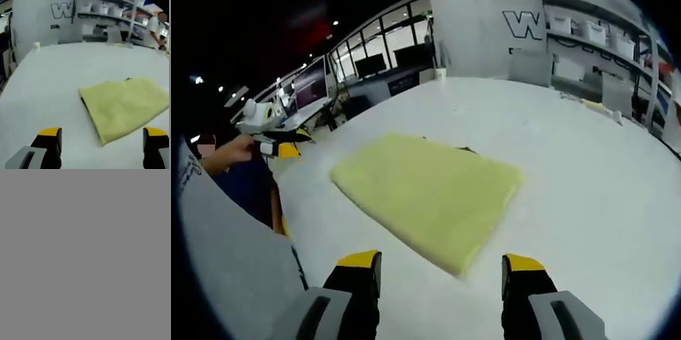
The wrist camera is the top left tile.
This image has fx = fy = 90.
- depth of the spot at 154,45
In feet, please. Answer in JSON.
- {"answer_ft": 4.2}
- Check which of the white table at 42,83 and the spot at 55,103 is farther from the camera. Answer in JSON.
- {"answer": "white table at 42,83"}
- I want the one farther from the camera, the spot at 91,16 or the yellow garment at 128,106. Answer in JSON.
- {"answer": "spot at 91,16"}
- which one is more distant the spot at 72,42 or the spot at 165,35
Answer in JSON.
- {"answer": "spot at 165,35"}
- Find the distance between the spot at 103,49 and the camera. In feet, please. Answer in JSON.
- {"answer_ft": 2.6}
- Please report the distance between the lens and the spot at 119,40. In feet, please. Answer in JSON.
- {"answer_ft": 6.3}
